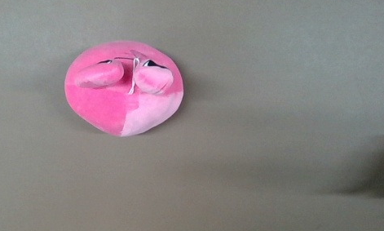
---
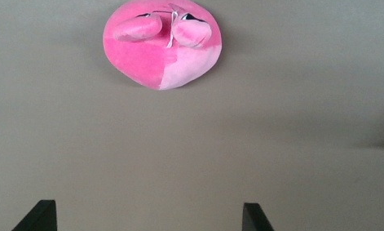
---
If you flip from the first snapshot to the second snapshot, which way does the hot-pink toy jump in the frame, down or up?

up

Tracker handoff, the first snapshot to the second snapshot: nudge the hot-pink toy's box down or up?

up

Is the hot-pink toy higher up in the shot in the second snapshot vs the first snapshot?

yes

